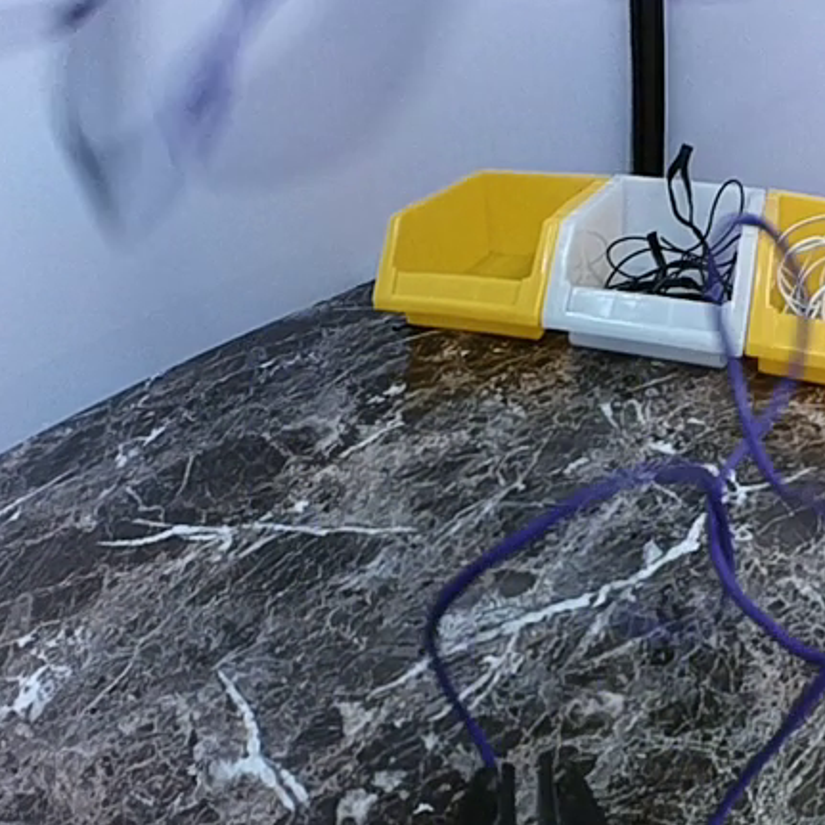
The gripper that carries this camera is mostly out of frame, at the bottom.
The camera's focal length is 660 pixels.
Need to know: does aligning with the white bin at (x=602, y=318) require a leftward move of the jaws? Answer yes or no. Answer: No.
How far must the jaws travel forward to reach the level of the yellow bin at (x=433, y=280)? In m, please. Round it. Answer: 0.36 meters from the fingertips.
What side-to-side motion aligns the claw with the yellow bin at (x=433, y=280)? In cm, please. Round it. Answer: Maybe 6 centimeters left.
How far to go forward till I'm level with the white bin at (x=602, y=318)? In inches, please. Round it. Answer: Approx. 12 inches.
